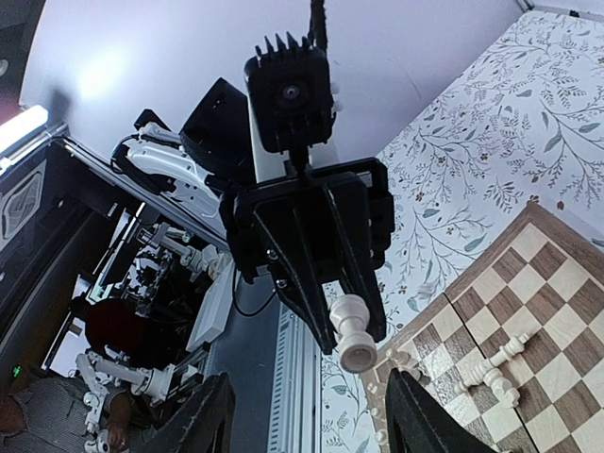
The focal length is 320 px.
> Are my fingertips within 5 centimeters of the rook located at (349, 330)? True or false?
true
